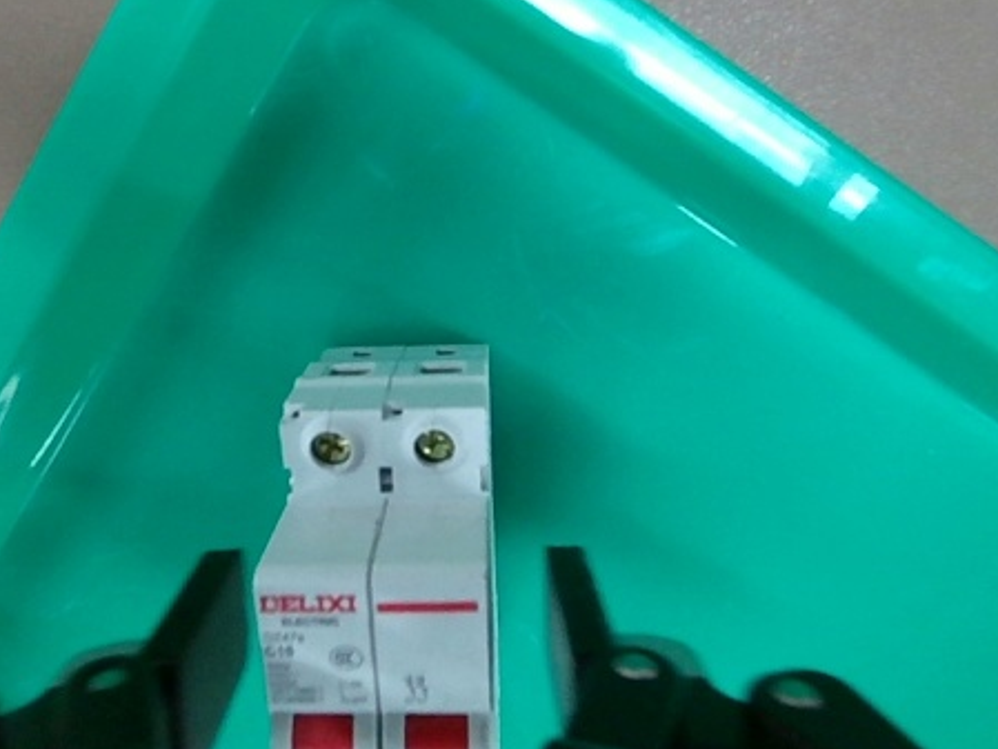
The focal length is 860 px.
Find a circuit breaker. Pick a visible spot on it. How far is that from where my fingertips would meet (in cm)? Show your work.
Where the fingertips would meet: at (393, 587), depth ≈ 16.4 cm
Circuit breaker: at (383, 592), depth ≈ 13.2 cm
Ahead = object depth - fingertip depth = 13.2 - 16.4 = -3.2 cm
Right of the fingertips ≈ 0.1 cm
Down from the fingertips ≈ -1.1 cm
Straight-line distance = √(ahead² + right² + down²) = √((-3.2)² + 0.1² + (-1.1)²) = 3.4 cm
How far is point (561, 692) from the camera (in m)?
0.133
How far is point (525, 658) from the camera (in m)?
0.199
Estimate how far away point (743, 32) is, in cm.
16.8
